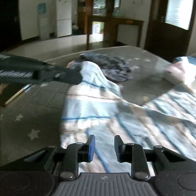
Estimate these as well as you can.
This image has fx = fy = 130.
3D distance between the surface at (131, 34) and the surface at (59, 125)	267.9cm.
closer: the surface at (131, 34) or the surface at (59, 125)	The surface at (59, 125).
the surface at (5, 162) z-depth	16.2cm.
